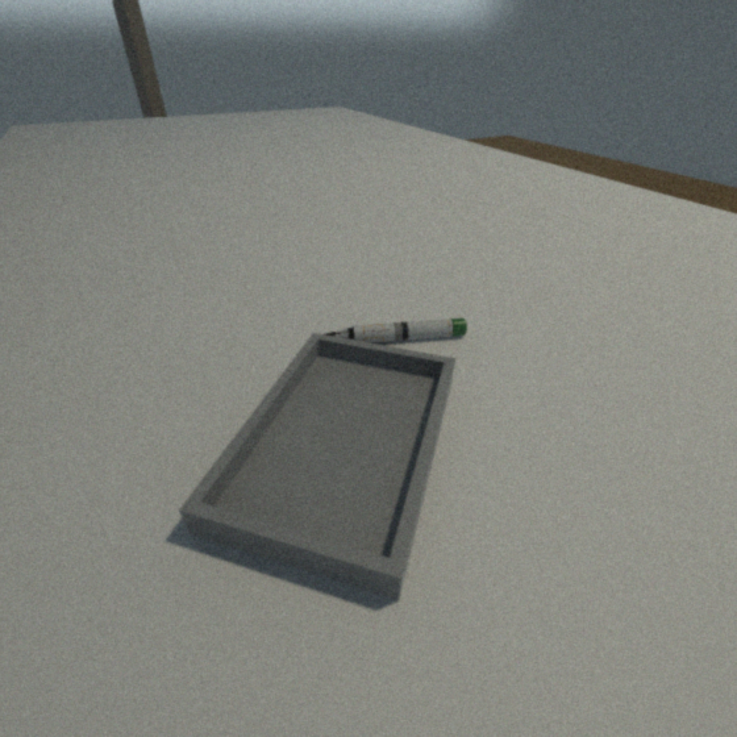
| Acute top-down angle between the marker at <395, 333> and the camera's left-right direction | 8° |
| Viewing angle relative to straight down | 52° |
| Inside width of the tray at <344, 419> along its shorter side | 8cm |
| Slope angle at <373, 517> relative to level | 0° |
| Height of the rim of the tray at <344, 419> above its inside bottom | 1cm |
